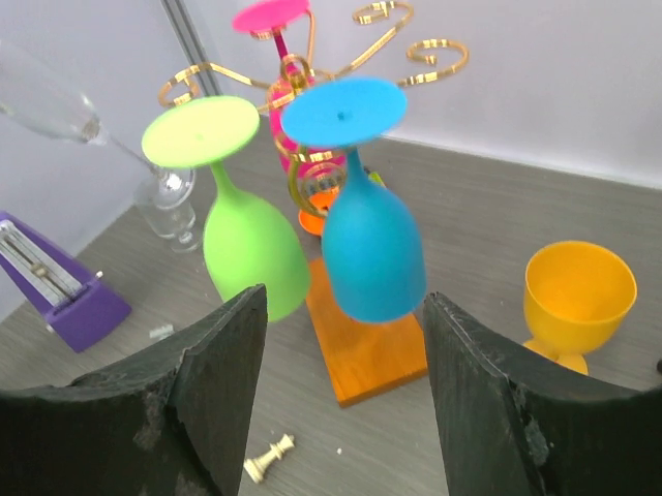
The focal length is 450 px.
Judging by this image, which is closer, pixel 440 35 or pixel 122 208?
pixel 440 35

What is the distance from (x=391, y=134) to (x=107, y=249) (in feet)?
1.792

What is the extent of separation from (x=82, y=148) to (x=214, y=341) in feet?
2.841

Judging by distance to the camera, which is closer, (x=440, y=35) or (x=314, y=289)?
(x=314, y=289)

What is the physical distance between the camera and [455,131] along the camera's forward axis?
29.98 inches

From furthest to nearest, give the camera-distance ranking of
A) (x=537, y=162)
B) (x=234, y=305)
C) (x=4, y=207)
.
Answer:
1. (x=4, y=207)
2. (x=537, y=162)
3. (x=234, y=305)

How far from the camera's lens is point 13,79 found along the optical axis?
1.243 ft

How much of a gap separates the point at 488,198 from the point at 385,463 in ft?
1.337

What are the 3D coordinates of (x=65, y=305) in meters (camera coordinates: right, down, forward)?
(-0.357, 0.077, 0.614)

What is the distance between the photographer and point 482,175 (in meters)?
0.704

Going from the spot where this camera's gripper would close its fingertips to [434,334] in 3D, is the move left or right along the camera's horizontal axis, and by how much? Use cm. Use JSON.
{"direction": "right", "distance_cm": 2.6}

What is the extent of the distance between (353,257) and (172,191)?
45.2 centimetres

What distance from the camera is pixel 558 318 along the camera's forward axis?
1.136 feet

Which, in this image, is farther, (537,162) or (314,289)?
(537,162)

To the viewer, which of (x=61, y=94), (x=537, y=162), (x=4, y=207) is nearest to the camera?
(x=61, y=94)

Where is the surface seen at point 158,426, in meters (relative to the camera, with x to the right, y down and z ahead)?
(-0.026, 0.028, 0.070)

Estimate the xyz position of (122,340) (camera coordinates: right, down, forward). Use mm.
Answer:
(-294, 131, 643)

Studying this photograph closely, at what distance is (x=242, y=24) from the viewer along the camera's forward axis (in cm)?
41.6

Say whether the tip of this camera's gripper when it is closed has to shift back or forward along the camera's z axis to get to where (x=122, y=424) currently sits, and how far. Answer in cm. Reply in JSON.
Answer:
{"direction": "back", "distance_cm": 9.0}

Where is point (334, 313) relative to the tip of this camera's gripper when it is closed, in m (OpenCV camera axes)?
(0.002, 0.066, 0.418)

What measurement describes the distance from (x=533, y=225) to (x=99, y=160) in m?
0.773

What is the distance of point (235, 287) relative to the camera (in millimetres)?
354

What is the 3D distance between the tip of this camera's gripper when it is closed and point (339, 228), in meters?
0.170

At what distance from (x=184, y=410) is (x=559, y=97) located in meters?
0.695

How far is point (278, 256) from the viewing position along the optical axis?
0.350 metres

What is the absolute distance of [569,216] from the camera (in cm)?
61.2

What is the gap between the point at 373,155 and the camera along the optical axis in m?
0.799
